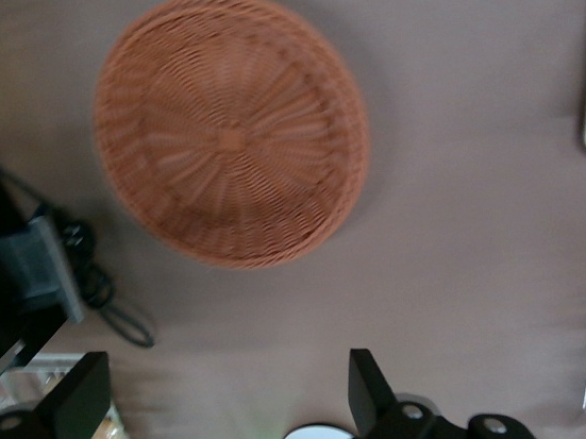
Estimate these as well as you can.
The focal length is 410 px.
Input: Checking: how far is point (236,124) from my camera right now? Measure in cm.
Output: Close to 46.4 cm.
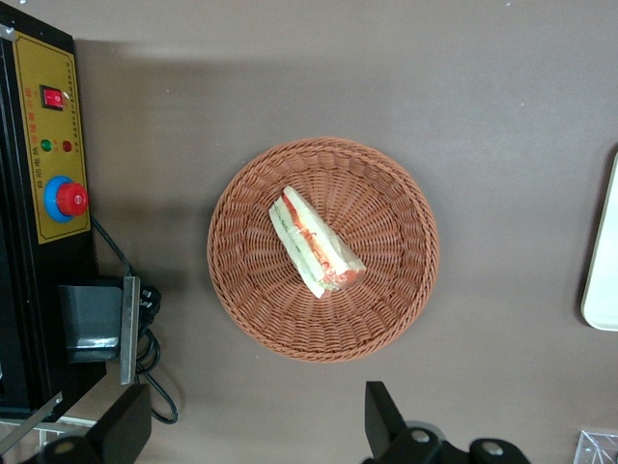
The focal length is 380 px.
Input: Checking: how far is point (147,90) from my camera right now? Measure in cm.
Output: Close to 50.5 cm.
